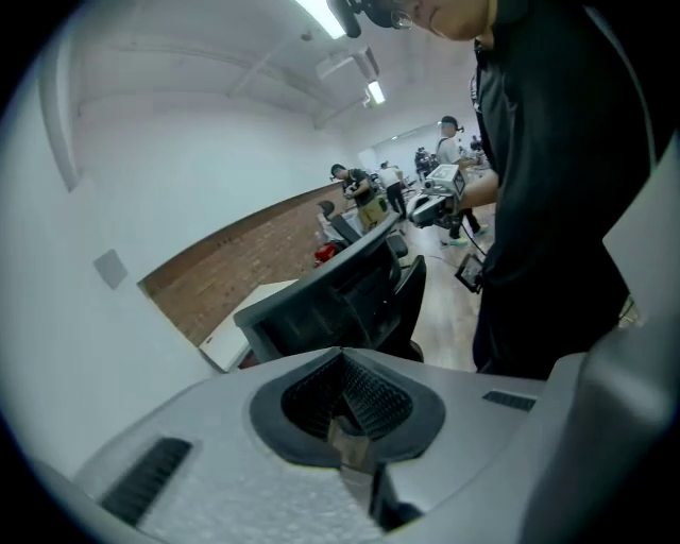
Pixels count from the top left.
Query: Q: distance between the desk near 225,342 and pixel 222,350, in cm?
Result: 6.0
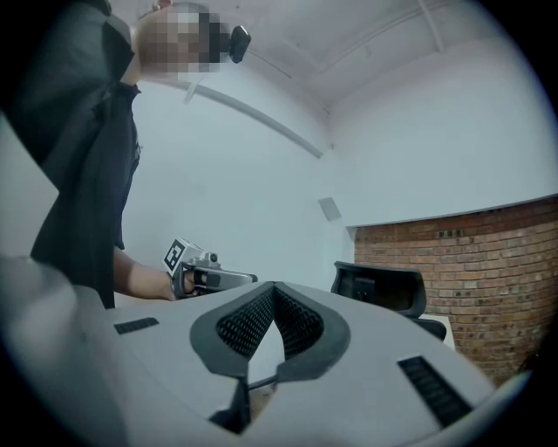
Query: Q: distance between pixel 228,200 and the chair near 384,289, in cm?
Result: 78.2
